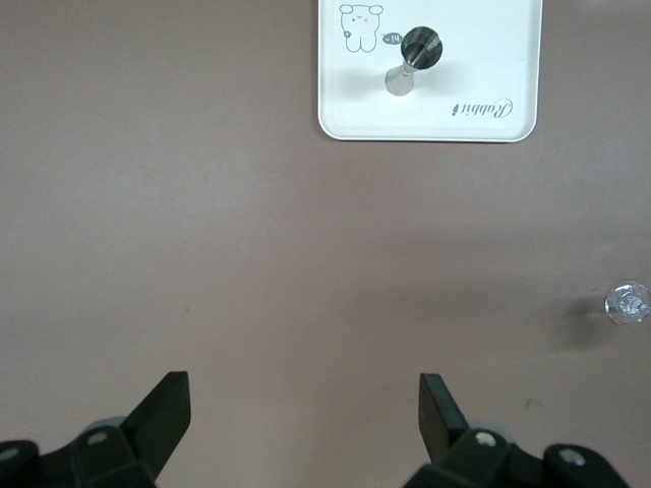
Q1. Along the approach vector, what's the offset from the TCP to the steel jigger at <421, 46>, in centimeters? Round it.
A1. 29 cm

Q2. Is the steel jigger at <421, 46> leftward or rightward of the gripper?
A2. right

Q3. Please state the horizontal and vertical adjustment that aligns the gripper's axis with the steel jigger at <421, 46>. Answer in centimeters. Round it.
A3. right: 11 cm, up: 26 cm

